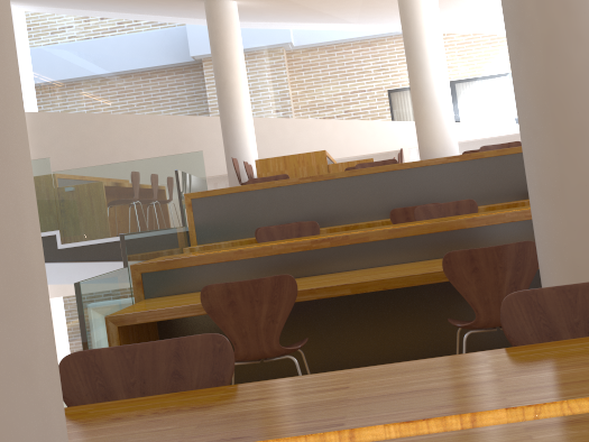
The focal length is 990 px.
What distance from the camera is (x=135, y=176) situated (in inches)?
413

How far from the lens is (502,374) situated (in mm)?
1667

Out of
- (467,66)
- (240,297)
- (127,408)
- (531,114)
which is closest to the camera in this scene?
(127,408)

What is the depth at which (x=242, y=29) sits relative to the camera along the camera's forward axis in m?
15.1

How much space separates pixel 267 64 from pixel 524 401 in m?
13.9

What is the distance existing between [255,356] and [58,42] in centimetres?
1226

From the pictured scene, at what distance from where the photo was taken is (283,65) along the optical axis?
15057mm

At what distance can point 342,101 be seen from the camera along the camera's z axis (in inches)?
590

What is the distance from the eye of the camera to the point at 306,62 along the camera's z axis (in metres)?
15.0

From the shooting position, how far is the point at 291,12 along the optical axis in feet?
45.6

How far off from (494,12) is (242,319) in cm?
1055

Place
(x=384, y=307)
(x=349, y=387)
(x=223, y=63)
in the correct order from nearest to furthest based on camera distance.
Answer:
(x=349, y=387), (x=384, y=307), (x=223, y=63)

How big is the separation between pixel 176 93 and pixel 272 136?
1.64m

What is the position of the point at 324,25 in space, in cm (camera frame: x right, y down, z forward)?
(46, -297, 1499)

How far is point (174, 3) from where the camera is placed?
13.8 m

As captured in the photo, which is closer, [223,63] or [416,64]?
[416,64]

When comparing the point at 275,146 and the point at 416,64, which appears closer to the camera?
the point at 416,64

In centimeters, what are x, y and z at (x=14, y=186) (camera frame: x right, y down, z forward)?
(-26, -3, 95)

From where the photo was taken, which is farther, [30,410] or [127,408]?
[127,408]

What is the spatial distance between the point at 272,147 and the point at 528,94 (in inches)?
452

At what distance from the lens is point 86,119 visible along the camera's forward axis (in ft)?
49.4

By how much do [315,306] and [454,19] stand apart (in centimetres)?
1008

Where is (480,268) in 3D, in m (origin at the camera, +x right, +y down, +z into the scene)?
(0.73, 0.19, 3.90)
